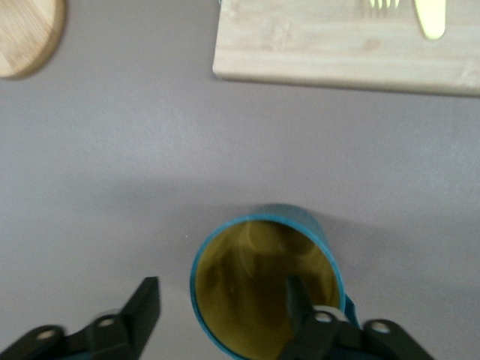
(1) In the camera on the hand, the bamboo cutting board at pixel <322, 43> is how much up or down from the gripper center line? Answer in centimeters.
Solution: 15.7 cm up
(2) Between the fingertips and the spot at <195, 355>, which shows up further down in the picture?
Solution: the spot at <195, 355>
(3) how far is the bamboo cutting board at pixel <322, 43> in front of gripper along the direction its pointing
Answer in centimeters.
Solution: 7.3 cm
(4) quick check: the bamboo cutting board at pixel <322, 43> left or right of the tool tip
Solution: right
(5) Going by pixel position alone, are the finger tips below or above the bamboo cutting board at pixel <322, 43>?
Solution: below
